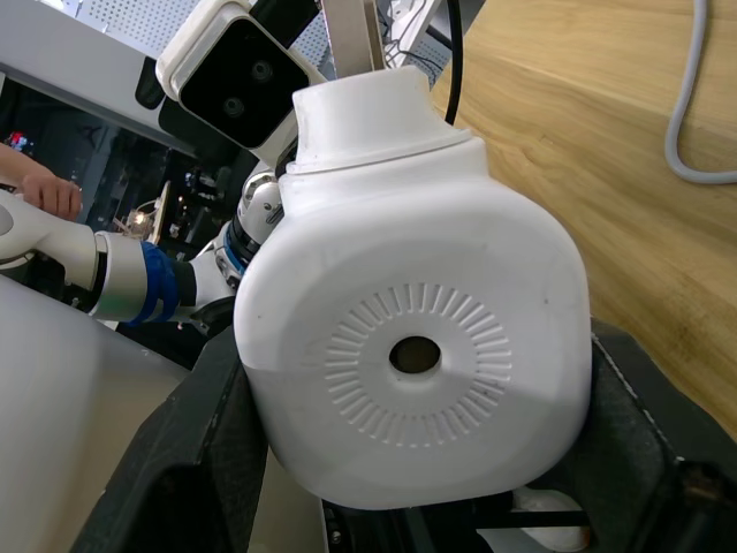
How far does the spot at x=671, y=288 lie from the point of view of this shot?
11.1 inches
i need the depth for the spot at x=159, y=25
45.6 inches
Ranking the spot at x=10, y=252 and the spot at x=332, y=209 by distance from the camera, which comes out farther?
the spot at x=10, y=252
